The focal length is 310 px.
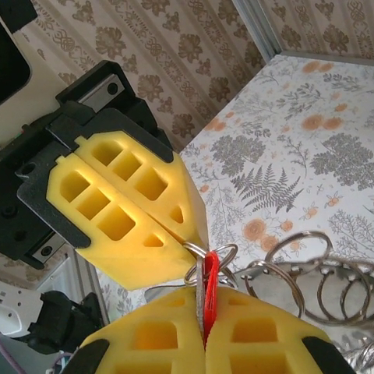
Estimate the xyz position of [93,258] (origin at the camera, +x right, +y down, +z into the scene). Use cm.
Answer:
(-3.1, 2.4, 10.3)

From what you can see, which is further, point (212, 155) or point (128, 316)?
point (212, 155)

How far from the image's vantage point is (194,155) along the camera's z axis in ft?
2.463

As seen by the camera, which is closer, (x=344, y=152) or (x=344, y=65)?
(x=344, y=152)

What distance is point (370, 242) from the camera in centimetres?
38.1

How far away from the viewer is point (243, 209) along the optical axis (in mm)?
551

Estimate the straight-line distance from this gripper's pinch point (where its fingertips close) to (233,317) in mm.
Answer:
23

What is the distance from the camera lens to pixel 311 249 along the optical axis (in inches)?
16.82

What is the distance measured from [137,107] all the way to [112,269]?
9.3cm

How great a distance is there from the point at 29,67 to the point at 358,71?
2.050ft

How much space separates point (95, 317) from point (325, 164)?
525mm

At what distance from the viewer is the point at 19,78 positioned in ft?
0.387

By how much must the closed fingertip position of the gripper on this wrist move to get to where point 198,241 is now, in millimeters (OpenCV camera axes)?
(-2, -17, 12)

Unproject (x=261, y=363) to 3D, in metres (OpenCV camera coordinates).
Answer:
(0.014, 0.034, 0.058)

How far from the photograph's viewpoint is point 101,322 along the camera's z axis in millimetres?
605

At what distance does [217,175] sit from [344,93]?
0.294 m

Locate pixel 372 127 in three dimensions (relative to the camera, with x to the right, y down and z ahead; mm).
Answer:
(302, -97, 480)

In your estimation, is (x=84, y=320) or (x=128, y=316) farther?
(x=84, y=320)

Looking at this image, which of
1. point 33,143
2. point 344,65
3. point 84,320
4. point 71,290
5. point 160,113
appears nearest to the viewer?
point 33,143

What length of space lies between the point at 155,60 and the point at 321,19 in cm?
38.1

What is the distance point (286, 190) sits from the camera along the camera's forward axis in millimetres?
515

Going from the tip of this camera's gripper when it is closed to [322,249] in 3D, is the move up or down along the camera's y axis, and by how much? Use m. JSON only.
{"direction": "down", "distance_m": 0.052}

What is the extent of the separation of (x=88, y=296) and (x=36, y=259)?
562 mm

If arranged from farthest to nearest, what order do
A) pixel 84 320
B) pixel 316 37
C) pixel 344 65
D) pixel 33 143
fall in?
1. pixel 316 37
2. pixel 344 65
3. pixel 84 320
4. pixel 33 143

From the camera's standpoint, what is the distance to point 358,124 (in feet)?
1.638

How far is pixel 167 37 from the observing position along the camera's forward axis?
72.7cm

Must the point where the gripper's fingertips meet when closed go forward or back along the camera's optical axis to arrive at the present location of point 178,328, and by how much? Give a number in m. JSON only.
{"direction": "back", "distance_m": 0.024}
